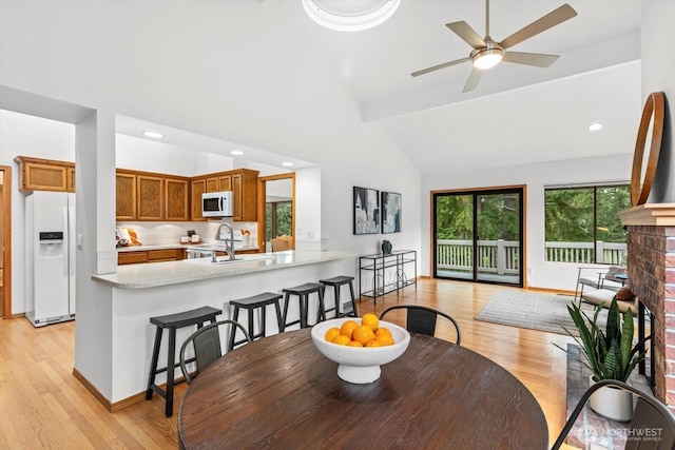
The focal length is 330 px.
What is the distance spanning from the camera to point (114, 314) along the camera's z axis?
233cm

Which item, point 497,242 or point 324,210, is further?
point 497,242

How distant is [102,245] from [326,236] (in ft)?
8.82

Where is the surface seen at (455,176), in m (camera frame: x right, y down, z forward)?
(2.44, -1.01, 6.95)

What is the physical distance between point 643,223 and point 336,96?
153 inches

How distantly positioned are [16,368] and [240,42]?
3.66 m

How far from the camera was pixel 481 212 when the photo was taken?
6.74m

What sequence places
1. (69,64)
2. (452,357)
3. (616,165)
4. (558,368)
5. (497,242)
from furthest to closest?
(497,242), (616,165), (558,368), (69,64), (452,357)

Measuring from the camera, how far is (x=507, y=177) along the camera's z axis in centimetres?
631

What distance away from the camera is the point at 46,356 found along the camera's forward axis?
10.5 ft

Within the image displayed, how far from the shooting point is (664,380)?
156 cm

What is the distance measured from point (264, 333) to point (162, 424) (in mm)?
1031

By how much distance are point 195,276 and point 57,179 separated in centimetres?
342

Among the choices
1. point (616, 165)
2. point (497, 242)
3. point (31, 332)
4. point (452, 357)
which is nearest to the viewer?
point (452, 357)

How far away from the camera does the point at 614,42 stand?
11.5 ft

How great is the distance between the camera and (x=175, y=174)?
21.6ft

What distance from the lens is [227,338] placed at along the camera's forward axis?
10.2 feet

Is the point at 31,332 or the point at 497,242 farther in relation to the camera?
the point at 497,242

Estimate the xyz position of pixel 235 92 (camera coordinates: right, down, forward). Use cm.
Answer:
(-104, -136, 344)

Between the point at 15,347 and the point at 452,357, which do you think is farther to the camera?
the point at 15,347

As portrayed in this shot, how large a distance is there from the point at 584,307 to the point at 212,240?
647 cm

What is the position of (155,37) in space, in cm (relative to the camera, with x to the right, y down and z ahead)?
(-150, -155, 276)

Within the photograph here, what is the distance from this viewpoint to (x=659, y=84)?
1.99 meters
